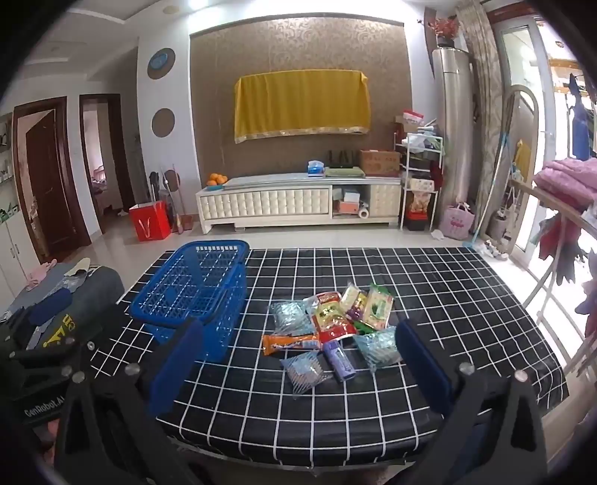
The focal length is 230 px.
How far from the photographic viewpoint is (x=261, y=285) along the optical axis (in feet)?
1.85

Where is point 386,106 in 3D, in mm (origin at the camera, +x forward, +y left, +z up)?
(1615, -770, 1299)

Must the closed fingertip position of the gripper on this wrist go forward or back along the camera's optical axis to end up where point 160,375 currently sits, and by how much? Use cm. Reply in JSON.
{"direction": "back", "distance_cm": 6.4}

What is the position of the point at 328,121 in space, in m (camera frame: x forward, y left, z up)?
(1.681, -0.244, 1.101)

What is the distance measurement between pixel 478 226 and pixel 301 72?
1.94 m

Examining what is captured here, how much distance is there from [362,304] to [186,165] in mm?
2167

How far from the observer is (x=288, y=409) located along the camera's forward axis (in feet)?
0.94

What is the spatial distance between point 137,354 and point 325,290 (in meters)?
0.46

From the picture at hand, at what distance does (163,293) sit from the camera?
1.339ft

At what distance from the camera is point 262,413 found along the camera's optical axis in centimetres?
27.8

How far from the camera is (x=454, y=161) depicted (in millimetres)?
1462

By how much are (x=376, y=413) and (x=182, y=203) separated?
2401mm

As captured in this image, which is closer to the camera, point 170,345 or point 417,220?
point 170,345

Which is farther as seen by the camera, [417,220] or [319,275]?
[417,220]

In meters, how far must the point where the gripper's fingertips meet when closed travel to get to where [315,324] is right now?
0.32

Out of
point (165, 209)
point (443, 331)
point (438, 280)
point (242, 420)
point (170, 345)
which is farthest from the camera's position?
point (165, 209)

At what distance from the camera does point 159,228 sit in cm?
183.5

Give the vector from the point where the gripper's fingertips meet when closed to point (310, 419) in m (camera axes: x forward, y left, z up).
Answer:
(0.138, -0.015, -0.204)

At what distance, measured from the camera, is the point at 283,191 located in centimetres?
173.6

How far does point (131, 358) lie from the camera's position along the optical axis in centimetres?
34.2

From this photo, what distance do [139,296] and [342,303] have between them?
394mm

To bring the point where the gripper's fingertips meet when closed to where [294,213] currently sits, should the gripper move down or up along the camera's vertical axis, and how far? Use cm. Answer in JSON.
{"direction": "up", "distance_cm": 35.6}

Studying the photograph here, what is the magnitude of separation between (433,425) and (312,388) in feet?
0.68

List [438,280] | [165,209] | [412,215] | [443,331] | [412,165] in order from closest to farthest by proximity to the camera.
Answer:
[443,331] < [438,280] < [412,165] < [412,215] < [165,209]

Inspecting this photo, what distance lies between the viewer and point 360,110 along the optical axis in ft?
5.28

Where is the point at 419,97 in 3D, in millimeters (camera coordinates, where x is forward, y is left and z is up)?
(1512, -1099, 1426)
